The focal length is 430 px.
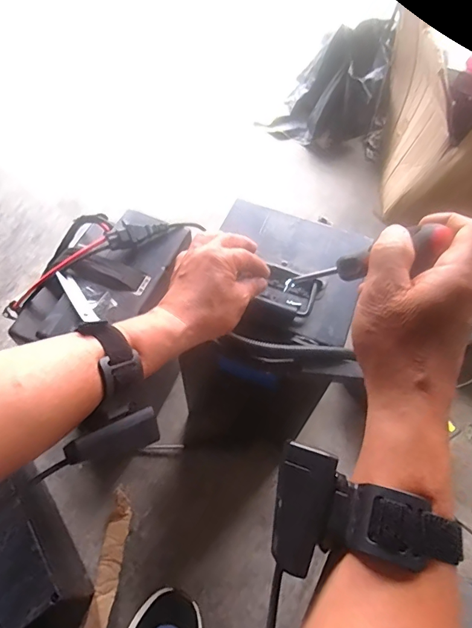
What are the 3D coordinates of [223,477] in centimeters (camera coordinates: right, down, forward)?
(-2.1, 26.8, 69.6)

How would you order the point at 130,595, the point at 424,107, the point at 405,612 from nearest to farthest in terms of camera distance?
the point at 405,612 → the point at 130,595 → the point at 424,107

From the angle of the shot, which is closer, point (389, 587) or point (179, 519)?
point (389, 587)

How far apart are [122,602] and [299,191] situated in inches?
35.75

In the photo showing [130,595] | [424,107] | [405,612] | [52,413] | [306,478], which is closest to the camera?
[405,612]

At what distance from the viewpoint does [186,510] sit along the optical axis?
0.678 m

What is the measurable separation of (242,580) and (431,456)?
1.699 ft

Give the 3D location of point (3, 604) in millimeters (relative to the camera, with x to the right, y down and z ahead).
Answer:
(-265, 332, 485)

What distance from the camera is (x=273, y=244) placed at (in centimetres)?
52.2

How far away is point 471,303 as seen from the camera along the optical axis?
249 millimetres

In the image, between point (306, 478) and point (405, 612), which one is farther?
point (306, 478)

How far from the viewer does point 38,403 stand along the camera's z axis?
27.6 cm

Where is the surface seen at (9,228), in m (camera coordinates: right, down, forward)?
(-0.513, -0.193, 0.963)

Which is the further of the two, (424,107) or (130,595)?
(424,107)

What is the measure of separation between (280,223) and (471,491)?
553 mm

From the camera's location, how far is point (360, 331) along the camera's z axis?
0.270m

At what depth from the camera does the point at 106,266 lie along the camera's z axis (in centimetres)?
54.1

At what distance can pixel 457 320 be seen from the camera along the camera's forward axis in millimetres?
249

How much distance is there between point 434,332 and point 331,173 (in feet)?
3.070

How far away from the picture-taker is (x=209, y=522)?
2.203 feet

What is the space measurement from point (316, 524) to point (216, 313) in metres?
0.195

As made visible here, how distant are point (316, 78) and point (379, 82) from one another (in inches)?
7.78

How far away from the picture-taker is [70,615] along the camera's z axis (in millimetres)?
601
